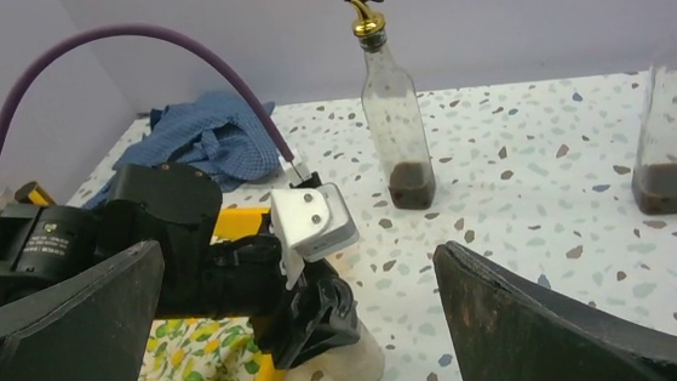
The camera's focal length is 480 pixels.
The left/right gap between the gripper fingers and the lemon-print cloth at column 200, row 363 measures 0.108 m left.
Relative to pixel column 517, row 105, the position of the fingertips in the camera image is lower.
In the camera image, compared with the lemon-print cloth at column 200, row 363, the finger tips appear higher.
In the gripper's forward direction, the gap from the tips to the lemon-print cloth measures 0.107 m.
